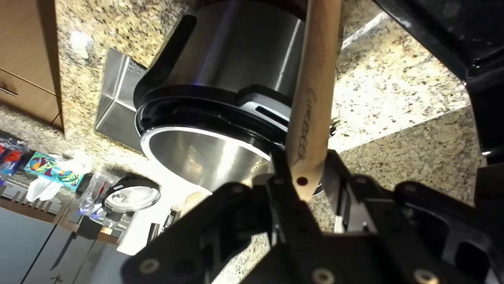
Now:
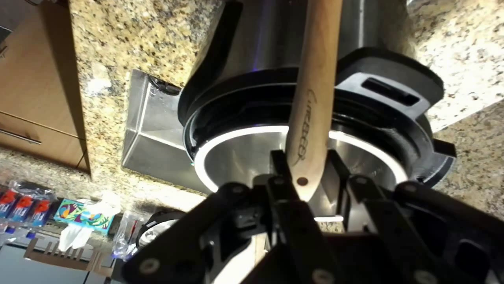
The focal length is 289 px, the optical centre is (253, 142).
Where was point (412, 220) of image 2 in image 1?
on the gripper
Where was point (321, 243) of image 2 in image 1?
on the gripper
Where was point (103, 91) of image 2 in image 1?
[80, 61]
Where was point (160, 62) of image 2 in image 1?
[133, 46]
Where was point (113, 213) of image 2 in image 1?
[83, 172]
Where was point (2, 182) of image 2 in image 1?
out of view
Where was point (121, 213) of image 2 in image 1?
[91, 174]
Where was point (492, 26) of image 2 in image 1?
[401, 67]
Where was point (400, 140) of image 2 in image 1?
hidden
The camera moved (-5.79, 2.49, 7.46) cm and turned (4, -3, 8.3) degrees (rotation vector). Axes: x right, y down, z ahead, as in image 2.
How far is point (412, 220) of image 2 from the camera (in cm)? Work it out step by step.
In image 1: it moves with the camera, so can't triangulate
Depth ≈ 12.0 cm
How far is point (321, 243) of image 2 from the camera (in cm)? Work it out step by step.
In image 1: it moves with the camera, so can't triangulate
Depth ≈ 8.1 cm
